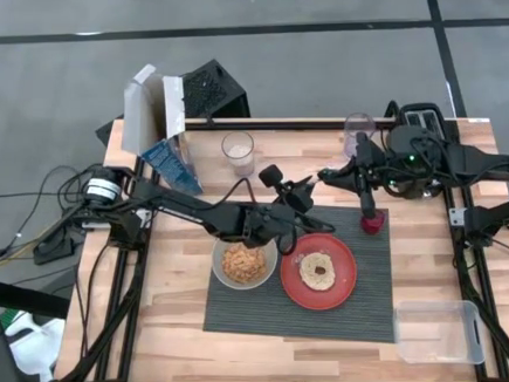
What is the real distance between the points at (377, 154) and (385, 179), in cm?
5.7
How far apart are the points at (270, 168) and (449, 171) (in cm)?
36.1
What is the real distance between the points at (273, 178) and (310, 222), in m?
0.129
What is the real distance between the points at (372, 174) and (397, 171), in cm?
6.1
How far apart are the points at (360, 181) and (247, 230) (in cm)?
24.6
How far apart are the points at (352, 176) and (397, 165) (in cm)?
8.6
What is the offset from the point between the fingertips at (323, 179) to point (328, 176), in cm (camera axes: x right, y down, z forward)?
0.9, -0.7, -0.5
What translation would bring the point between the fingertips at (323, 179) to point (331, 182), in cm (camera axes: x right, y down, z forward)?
1.5, 0.5, -1.8
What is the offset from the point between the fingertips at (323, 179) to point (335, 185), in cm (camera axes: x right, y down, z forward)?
2.3, 1.2, -0.9
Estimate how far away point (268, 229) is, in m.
0.704
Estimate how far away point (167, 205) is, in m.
0.692
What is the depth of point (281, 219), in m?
0.718
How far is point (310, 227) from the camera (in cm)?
84.0
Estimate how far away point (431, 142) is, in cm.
62.7
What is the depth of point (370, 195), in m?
0.695
